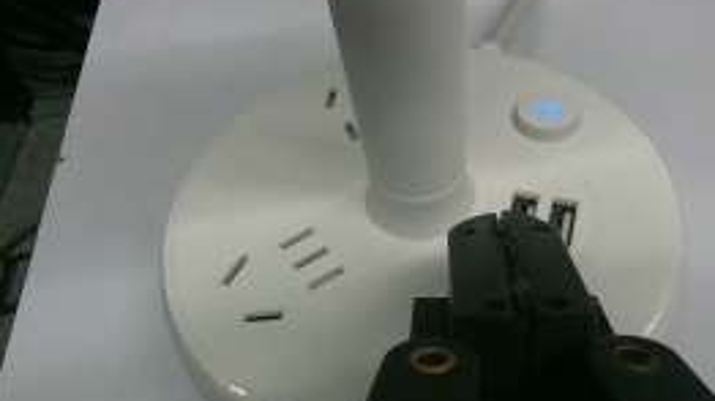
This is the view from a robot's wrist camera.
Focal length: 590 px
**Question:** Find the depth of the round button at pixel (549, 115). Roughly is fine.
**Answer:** about 15 cm

